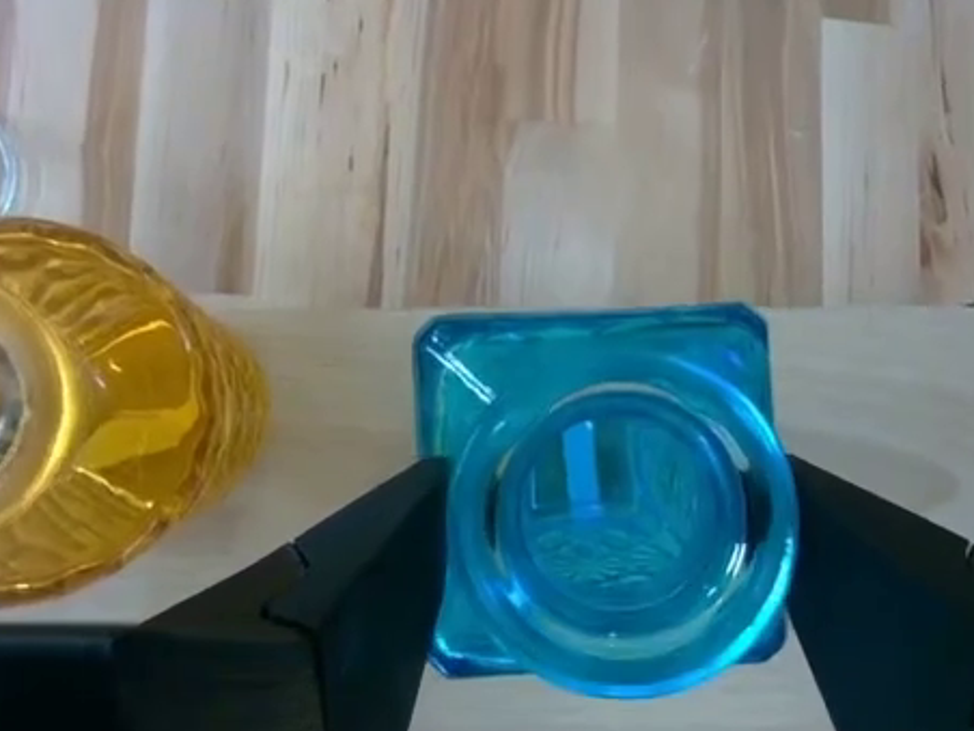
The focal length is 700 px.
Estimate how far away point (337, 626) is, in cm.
6.1
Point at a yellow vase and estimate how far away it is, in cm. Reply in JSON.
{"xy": [63, 395], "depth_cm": 11.4}
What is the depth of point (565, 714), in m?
0.215
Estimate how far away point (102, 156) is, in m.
0.251
